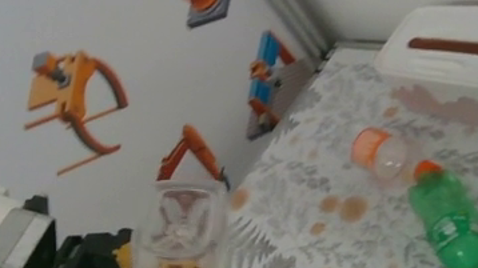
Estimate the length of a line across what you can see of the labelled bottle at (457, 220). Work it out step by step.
Physical size: about 6.0 cm
Edge pixels: (428, 238), (477, 209)
Apparent size = sqrt((477 - 428)^2 + (238 - 209)^2) = 57 px
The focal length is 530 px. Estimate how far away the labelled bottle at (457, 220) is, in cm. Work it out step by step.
Depth = focal length * physical size / apparent size = 530 * 6.0 / 57 = 55.8 cm
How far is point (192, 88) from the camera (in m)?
0.88
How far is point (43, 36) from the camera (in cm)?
72.6
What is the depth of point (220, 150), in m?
0.93
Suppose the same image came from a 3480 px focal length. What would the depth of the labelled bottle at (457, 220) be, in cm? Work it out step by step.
Depth = focal length * physical size / apparent size = 3480 * 6.0 / 57 = 366.3 cm
